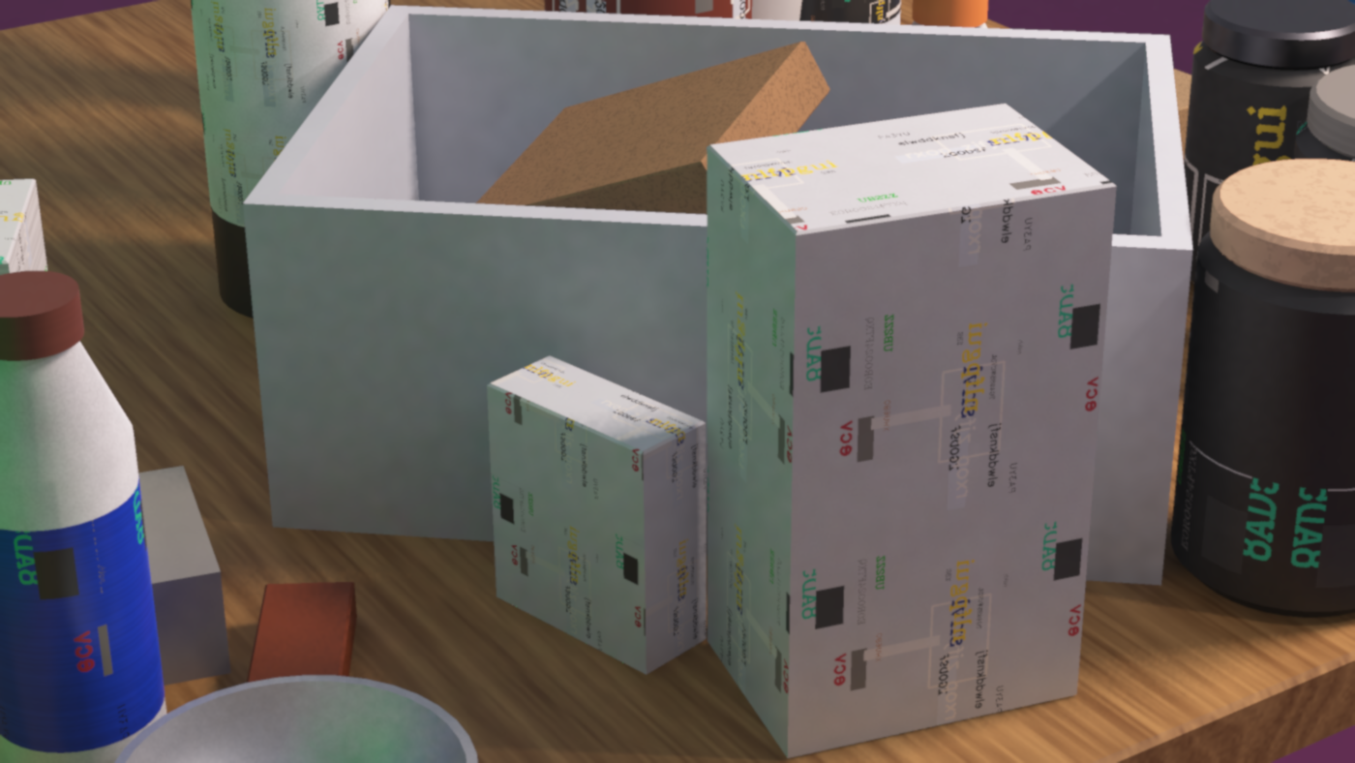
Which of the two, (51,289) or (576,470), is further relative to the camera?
(576,470)

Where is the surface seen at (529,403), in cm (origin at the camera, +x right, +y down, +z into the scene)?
(-4.5, 0.7, 77.2)

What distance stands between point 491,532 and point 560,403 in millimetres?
95

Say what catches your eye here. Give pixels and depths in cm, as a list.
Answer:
- box (661, 136): 86.7 cm

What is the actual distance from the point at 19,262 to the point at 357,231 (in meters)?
0.111

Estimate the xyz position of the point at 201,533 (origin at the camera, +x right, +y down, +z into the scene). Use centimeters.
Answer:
(-14.9, 4.7, 78.5)

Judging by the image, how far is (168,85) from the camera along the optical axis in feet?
4.101

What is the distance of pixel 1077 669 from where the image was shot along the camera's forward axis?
0.761m

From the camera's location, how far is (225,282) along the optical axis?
101.4cm

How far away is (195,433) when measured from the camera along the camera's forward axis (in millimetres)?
922

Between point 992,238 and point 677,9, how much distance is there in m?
0.368

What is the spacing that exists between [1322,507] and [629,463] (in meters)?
0.217

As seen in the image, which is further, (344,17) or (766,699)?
(344,17)

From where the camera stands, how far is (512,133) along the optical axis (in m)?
0.991

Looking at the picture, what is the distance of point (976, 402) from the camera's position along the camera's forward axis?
705 mm

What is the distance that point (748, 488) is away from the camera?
0.731 m

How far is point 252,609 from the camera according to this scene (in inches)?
32.04

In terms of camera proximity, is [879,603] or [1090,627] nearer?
[879,603]
